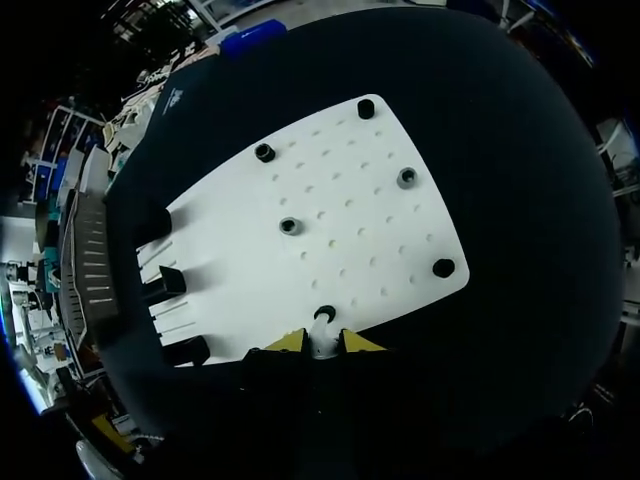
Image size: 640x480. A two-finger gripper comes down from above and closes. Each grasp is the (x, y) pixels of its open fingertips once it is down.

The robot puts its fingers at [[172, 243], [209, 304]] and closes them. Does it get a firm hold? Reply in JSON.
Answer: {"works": true}

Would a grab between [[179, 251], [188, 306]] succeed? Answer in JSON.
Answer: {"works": true}

